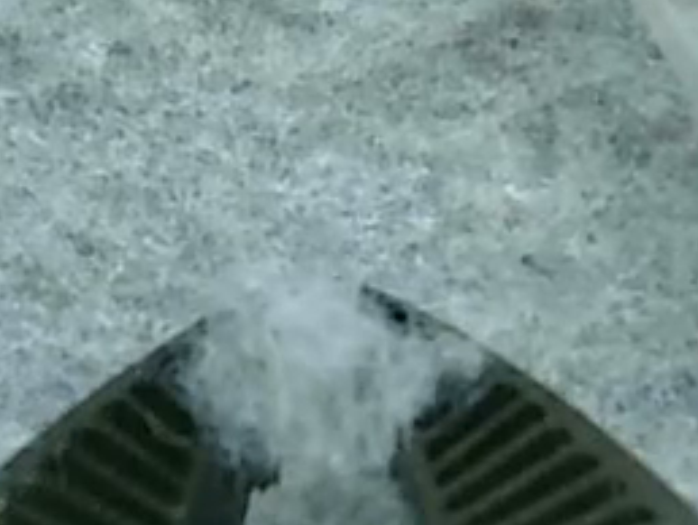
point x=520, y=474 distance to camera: 10.4 centimeters
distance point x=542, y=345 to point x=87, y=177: 5.5 centimeters
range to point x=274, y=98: 13.8 centimeters
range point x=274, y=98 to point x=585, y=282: 4.1 centimeters
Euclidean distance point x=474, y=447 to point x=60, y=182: 5.8 centimeters
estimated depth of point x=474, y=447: 10.9 centimeters
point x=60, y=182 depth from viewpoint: 13.8 centimeters
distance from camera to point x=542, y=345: 13.8 centimeters
